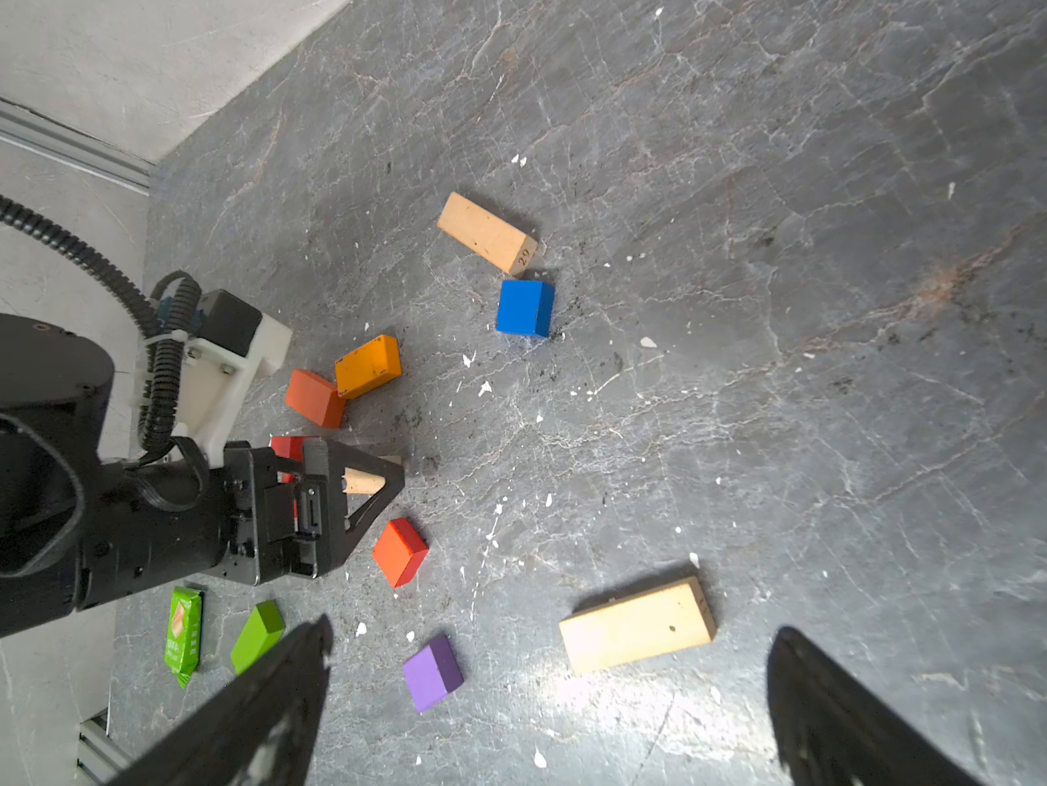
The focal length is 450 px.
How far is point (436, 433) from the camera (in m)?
0.31
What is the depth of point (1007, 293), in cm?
17.0
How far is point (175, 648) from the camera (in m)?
0.45
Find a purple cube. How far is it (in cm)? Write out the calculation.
Pixel: (435, 676)
Opposite edges: (409, 688), (454, 658)
Span in the image = sqrt((454 - 409)^2 + (688 - 658)^2) = 54 px
Actual span: about 3.4 cm
Depth = focal length * actual span / span in the image = 450 * 3.4 / 54 = 28.3 cm
